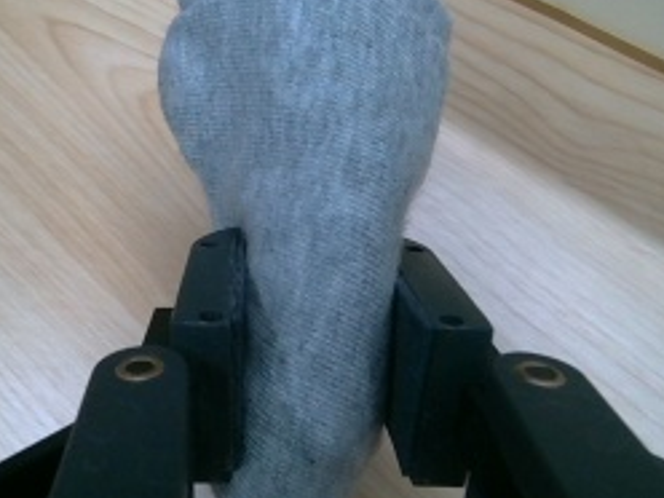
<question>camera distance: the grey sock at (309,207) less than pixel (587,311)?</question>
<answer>yes</answer>
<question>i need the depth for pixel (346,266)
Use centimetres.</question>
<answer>8.4 cm</answer>
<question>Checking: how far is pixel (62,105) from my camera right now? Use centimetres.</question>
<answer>15.9 cm</answer>
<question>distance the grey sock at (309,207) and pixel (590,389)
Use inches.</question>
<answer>1.6 in</answer>
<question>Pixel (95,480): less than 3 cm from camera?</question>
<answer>no</answer>
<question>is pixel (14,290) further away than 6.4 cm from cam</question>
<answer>yes</answer>
